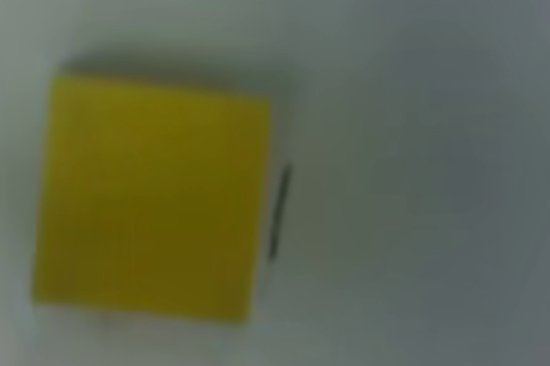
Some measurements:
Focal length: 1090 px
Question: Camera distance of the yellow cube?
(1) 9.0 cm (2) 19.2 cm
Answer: 2

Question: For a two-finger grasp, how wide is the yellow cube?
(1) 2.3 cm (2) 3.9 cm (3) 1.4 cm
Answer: 2

